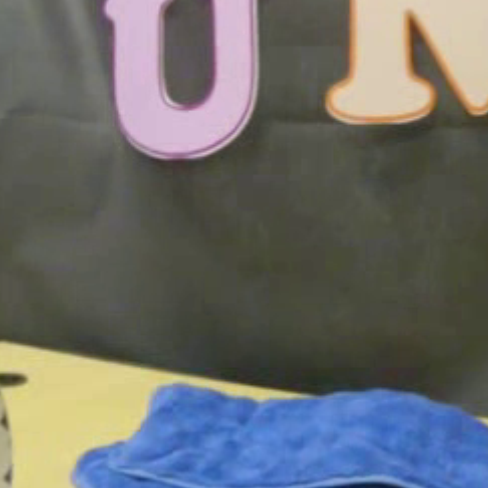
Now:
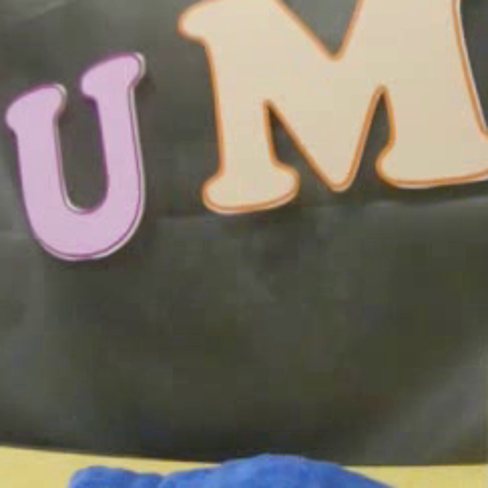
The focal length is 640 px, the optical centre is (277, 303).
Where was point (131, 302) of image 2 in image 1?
[224, 209]
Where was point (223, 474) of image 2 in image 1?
[335, 408]
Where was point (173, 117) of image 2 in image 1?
[298, 18]
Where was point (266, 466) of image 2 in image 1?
[384, 403]
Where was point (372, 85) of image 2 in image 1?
out of view
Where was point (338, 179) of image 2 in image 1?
[477, 102]
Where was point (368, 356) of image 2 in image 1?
[481, 297]
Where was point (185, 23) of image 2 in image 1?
out of view
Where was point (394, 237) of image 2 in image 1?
out of view
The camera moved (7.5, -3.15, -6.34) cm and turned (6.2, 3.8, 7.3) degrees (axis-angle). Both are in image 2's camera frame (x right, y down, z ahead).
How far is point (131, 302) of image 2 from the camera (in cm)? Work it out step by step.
In image 1: (224, 209)
Lens distortion: too large to triangulate
Depth ≈ 88.6 cm
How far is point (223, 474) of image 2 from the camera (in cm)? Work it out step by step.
In image 1: (335, 408)
Lens distortion: too large to triangulate
Depth ≈ 55.2 cm
